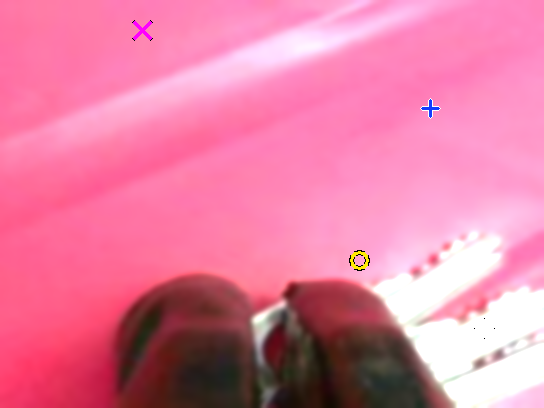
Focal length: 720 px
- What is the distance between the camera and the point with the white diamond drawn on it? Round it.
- 4 in
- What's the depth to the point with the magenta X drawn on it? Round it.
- 4 in
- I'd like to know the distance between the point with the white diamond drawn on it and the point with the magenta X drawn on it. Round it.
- 3 in
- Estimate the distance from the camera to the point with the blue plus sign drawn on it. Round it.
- 5 in
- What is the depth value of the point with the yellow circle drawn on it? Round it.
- 4 in
